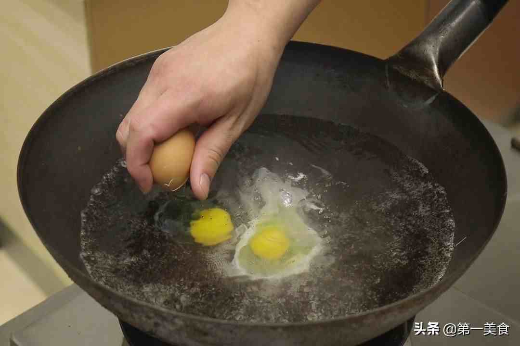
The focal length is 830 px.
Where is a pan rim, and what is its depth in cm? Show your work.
Position in the image: (169, 313)
Endpoints: (17, 178), (479, 254)
Size in pixels = √((479 - 17)² + (254 - 178)²) = 468 px
Actual size ≈ 33.2 cm
Distance from the camera = focal length × actual size / size in pixels = 830 × 33.2 / 468 = 58.9 cm
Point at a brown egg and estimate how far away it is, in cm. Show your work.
Position in the image: (173, 160)
Endpoints: (162, 186), (186, 129)
Size in pixels = √((186 - 162)² + (186 - 129)²) = 62 px
Actual size ≈ 5.3 cm
Distance from the camera = focal length × actual size / size in pixels = 830 × 5.3 / 62 = 71.0 cm
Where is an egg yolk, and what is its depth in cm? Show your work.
Position in the image: (212, 227)
Endpoints: (191, 235), (230, 218)
Size in pixels = √((230 - 191)² + (235 - 218)²) = 43 px
Actual size ≈ 3.7 cm
Distance from the camera = focal length × actual size / size in pixels = 830 × 3.7 / 43 = 71.4 cm
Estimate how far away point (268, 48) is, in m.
0.728
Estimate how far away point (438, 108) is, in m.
0.775
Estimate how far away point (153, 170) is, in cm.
70.5
